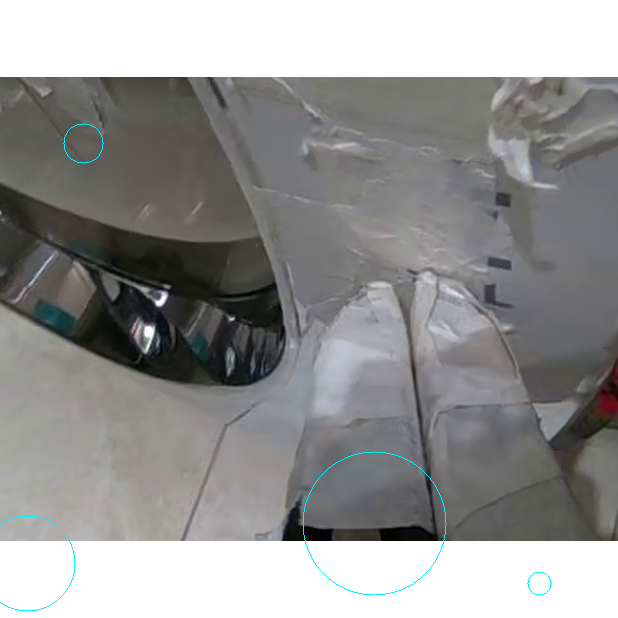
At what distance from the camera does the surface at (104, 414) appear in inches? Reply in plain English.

Close to 30.9 inches.

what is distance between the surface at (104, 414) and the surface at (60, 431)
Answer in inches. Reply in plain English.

Straight line: 1.8 inches.

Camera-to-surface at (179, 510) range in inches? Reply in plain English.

28.8 inches.

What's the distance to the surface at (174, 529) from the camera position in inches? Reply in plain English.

Roughly 28.6 inches from the viewpoint.

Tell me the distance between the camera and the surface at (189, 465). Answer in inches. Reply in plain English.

Somewhere near 29.4 inches.

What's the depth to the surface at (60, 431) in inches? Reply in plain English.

About 31.0 inches.

